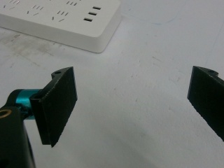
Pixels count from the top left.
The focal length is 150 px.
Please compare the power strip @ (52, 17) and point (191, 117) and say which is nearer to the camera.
point (191, 117)
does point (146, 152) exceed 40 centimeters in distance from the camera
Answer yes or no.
no
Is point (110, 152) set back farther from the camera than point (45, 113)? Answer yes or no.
yes
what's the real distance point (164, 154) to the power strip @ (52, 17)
about 21.8 centimeters
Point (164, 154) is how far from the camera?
about 14.2 centimeters
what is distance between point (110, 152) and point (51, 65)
about 13.5 centimeters
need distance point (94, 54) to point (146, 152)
about 14.1 centimeters
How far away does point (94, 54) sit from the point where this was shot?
about 21.4 centimeters
